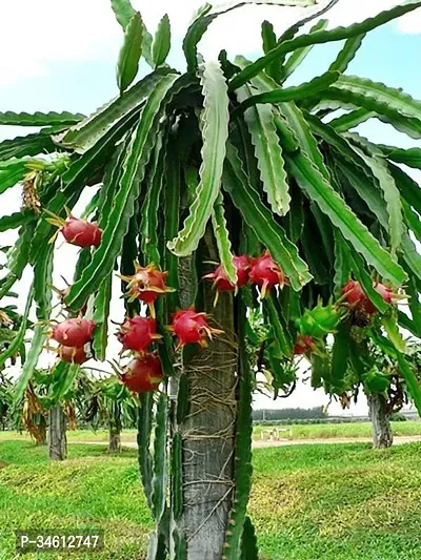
### If I'm looking through this camera, how far away is the red dragon fruit at (77, 230) in centimeters? Round it. Answer in JSON.
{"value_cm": 279}

### If I'm looking through this camera, how far away is the green dragon fruit at (319, 320) in centimeters? Round it. Answer in JSON.
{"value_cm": 285}

### If I'm looking through this camera, how far away is point (351, 306) in centimeters? Round it. Answer in JSON.
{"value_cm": 291}

### If I'm looking through this camera, how far away is point (153, 184) in centimeters? Round it. Answer in JSON.
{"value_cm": 289}

### If I'm looking through this camera, how far away is point (329, 318) in centimeters? Round it. Answer in JSON.
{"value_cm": 285}

### If I'm looking through this camera, how far away is point (161, 462) in centimeters? Round it. Answer in JSON.
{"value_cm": 325}

